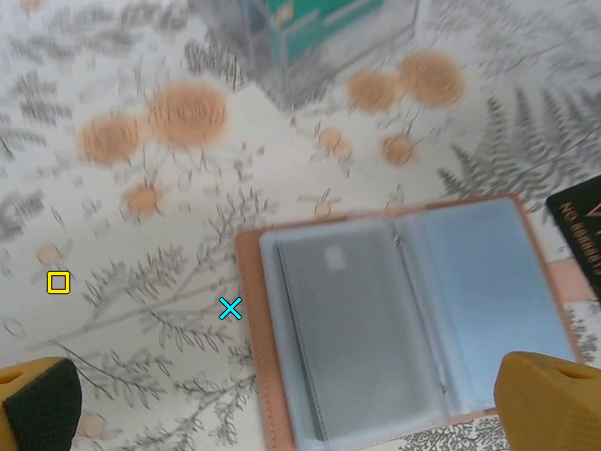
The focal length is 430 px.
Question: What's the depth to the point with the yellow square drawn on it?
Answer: Approximately 0.190m.

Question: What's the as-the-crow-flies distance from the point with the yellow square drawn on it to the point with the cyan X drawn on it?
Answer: Roughly 0.079m.

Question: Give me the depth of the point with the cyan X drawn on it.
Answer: About 0.201m from the camera.

